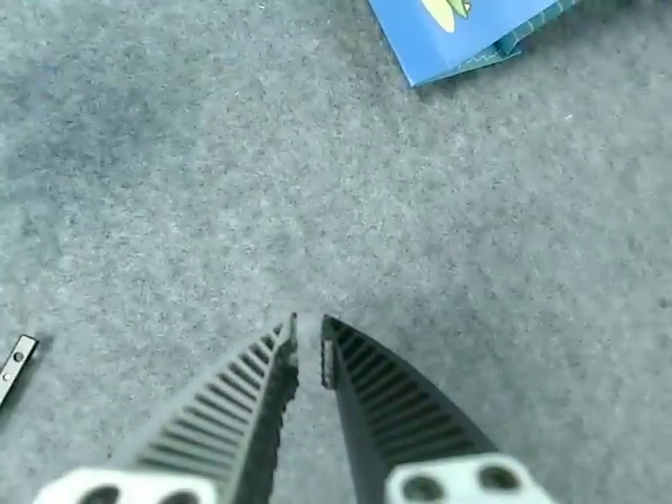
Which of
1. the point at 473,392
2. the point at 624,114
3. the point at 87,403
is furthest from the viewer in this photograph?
the point at 624,114

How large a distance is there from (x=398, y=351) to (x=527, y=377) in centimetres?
6.9

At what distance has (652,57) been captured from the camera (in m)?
0.285

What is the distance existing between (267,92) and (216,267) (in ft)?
0.300

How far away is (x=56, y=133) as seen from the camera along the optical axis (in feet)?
0.718

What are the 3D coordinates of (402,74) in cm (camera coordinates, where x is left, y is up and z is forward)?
(-3.6, 9.6, 25.4)

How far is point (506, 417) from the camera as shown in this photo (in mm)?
236

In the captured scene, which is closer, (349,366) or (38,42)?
(349,366)

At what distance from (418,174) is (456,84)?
0.057 m

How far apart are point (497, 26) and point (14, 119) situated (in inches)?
8.73

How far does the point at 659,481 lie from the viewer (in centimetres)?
24.5

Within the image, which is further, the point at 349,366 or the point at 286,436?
the point at 286,436

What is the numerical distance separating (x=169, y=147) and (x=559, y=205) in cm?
20.5

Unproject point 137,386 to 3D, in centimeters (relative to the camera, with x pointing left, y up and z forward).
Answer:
(8.7, -5.9, 20.9)

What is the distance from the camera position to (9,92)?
218mm

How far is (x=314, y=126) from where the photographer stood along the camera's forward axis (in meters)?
0.241

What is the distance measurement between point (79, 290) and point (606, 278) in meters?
0.264

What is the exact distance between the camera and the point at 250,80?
239mm

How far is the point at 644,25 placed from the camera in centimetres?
28.7

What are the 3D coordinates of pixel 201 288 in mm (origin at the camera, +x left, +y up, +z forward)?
(62, -16, 220)

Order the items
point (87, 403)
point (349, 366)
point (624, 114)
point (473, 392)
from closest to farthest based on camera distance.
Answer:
point (349, 366), point (87, 403), point (473, 392), point (624, 114)

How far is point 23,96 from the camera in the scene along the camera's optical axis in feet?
0.717

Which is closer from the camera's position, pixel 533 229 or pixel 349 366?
pixel 349 366
